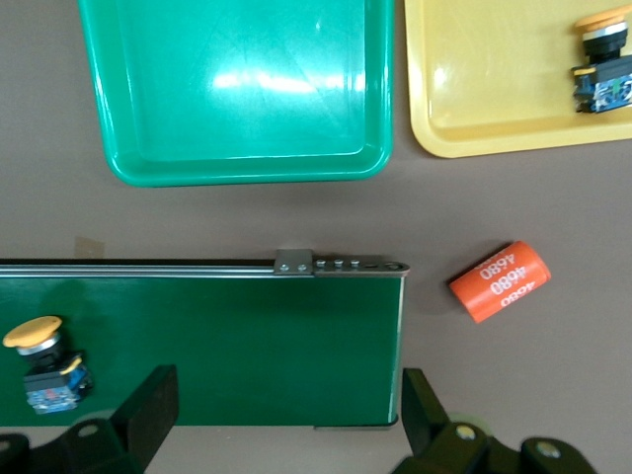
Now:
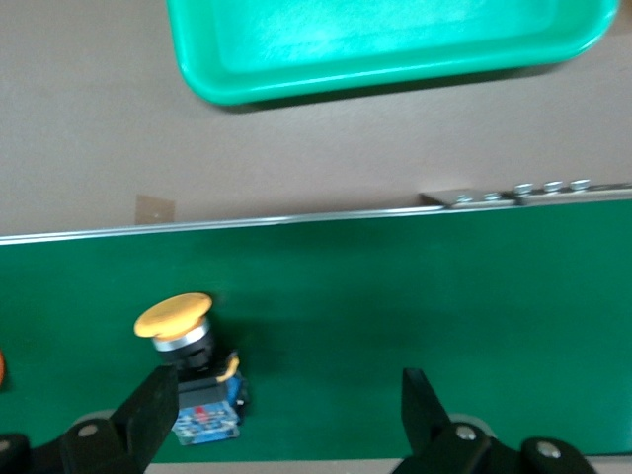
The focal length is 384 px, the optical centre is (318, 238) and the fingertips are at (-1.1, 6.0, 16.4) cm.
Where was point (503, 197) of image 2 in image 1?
[310, 267]
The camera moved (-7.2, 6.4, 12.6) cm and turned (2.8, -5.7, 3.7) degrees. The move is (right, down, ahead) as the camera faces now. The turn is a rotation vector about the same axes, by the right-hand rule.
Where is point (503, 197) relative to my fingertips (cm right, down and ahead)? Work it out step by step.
Match in image 1: (310, 267)
Lens distortion: small
Without the rotation = (310, 267) rotated by (-2.8, 5.7, -3.7) degrees = (351, 285)
Shift in x = 351 - 503 = -152 px
Pixels from centre = 351 - 318 = 33 px
Depth = (focal length * move right - pixels from centre * move ahead) / shift = (384 * (-7.2) - 33 * 12.6) / (-152) = (-2764.8 - 415.8) / (-152) = -3180.6 / (-152) = 20.9 cm
Right of the camera = (x - centre x) * depth / focal length = (503 - 318) * 20.9 / 384 = 10.1 cm
Down from the camera = (y - centre y) * depth / focal length = (197 - 238) * 20.9 / 384 = -2.2 cm
Offset = (right, down, depth) - fingertips = (10.1, -2.2, 20.9) - (-1.1, 6.0, 16.4) = (11.2, -8.2, 4.5) cm
Would the fingertips close on that exact spot? no
